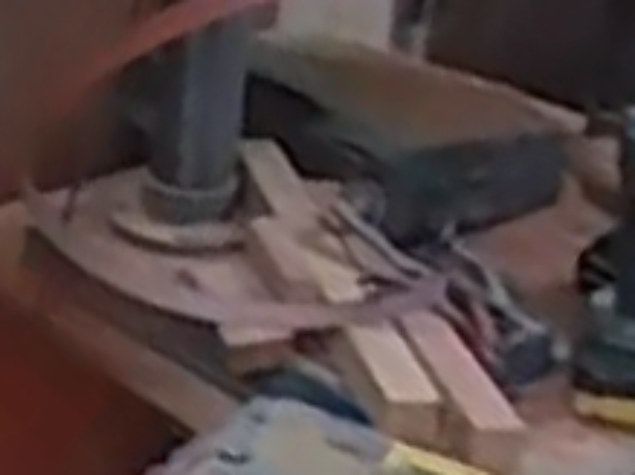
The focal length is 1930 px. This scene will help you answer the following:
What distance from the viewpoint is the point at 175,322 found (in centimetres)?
147.0

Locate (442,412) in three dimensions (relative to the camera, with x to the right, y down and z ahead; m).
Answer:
(0.085, 0.120, 1.348)

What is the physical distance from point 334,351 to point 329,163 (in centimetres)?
29.2

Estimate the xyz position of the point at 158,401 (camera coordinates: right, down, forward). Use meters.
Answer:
(-0.123, 0.126, 1.495)

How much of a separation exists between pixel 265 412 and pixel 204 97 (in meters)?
0.390

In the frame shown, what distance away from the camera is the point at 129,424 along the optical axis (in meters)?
1.459

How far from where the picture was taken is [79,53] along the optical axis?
5.505 ft

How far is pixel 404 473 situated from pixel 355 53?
72.1 centimetres

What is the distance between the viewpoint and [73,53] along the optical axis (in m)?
1.686

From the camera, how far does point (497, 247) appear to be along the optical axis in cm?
171.9

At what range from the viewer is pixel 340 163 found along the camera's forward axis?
1.684m

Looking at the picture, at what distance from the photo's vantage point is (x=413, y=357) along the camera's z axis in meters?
1.399

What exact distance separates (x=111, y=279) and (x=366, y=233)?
208 mm

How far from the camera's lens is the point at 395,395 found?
1.386m

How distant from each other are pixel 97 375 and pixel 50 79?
354mm

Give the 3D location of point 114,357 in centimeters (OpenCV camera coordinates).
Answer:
(-15.7, 9.3, 149.2)

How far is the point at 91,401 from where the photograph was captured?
1.437m

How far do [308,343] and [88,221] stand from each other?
281 millimetres
